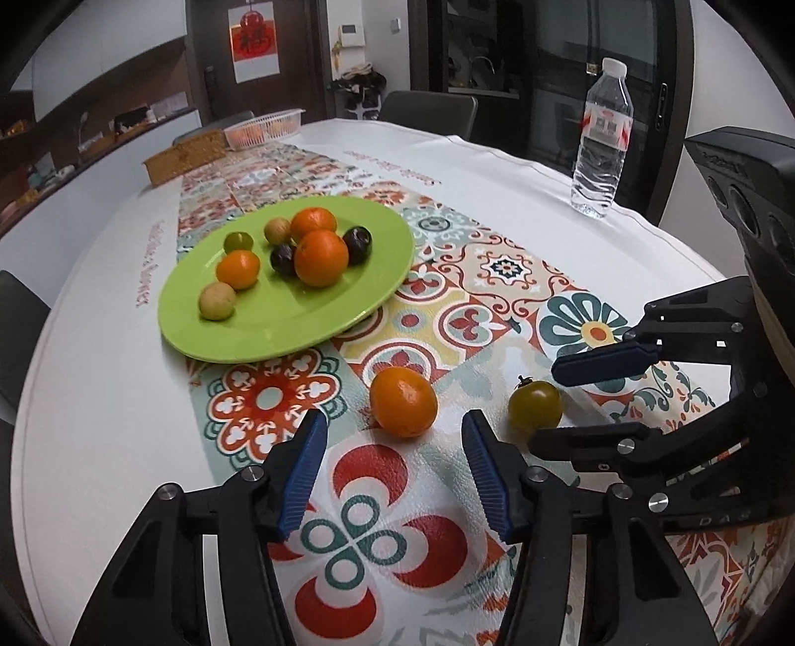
Which of the orange fruit seen at (404, 404) or the tan round fruit seen at (216, 299) would come nearer the other if slid leftward in the camera's view?
Answer: The orange fruit.
A gripper sweeps horizontally across the image from the right edge to the left edge. Which does it pass first, the tan round fruit seen at (216, 299) or the orange fruit seen at (404, 404)?
Answer: The orange fruit.
